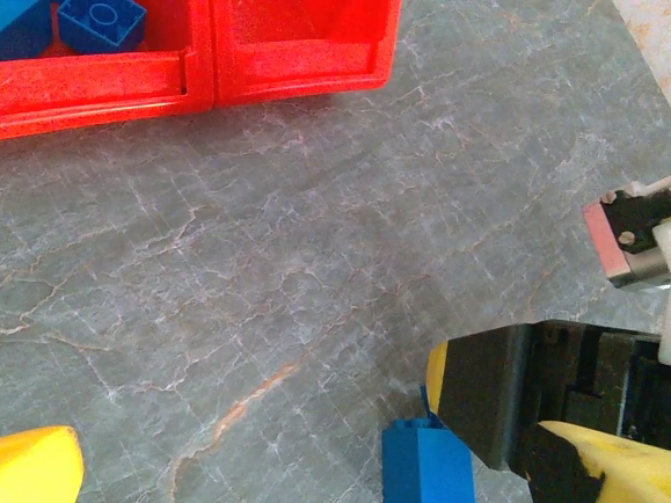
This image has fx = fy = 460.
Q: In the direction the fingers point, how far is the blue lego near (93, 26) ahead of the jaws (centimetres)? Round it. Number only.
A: 19
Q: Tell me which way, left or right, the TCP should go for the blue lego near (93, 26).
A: left
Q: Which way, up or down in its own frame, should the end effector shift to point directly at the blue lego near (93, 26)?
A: up
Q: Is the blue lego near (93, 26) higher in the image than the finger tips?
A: yes
